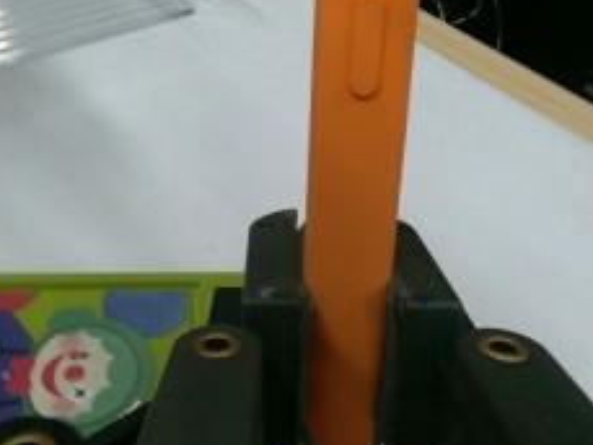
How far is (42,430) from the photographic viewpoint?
0.057 meters

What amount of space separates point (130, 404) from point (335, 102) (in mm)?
134

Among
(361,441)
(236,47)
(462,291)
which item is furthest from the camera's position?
(236,47)

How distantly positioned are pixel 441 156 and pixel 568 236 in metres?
0.075

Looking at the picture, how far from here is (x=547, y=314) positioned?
9.76 inches

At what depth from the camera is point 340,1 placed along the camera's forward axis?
69 mm

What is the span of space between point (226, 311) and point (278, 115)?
23.5cm

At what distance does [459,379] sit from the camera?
0.069 meters

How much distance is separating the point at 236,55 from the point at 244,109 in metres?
0.054

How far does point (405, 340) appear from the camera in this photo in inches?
2.99

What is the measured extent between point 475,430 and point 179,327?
144 mm

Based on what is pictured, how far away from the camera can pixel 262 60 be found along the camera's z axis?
0.343 metres

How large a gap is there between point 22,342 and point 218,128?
0.150m

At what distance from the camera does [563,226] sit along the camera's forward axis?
291 millimetres

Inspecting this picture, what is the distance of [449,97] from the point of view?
35.7cm

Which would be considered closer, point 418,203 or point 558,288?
point 558,288

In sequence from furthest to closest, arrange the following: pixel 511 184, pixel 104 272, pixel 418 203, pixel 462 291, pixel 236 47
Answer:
pixel 236 47 → pixel 511 184 → pixel 418 203 → pixel 462 291 → pixel 104 272

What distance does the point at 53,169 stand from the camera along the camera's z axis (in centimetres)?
24.5

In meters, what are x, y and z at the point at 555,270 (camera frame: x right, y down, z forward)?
(0.120, 0.022, 0.268)

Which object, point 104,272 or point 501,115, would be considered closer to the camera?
point 104,272

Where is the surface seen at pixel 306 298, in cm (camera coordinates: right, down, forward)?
(0.1, 1.1, 7.9)

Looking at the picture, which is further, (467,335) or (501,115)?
(501,115)

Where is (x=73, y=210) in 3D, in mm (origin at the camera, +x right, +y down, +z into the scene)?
(-93, -5, 232)
